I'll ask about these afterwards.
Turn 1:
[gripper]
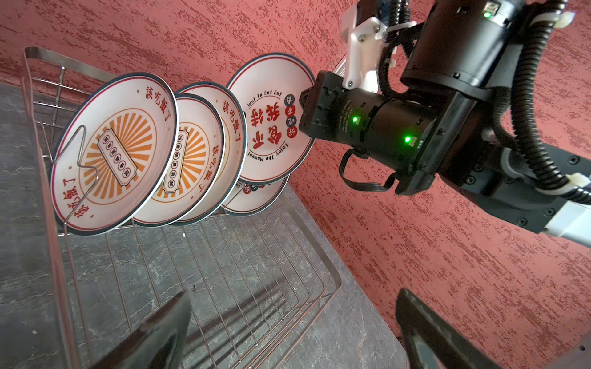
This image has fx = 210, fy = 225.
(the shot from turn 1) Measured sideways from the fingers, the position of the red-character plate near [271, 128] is 0.032 m to the left.
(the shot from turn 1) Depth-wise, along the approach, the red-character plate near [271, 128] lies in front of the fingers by 0.289 m.
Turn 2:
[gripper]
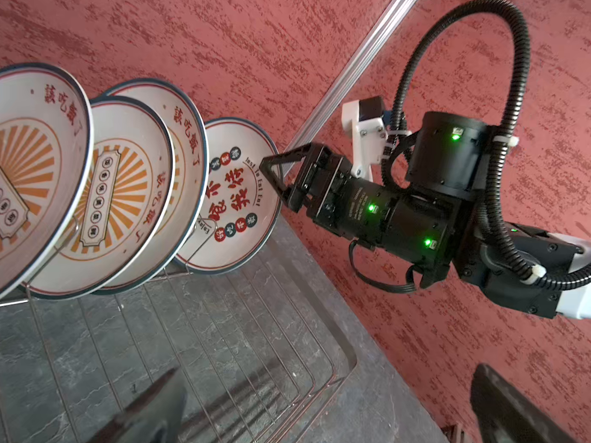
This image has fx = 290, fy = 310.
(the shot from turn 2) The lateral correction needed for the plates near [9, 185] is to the left.
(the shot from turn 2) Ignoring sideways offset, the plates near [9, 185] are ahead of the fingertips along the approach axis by 0.141 m.
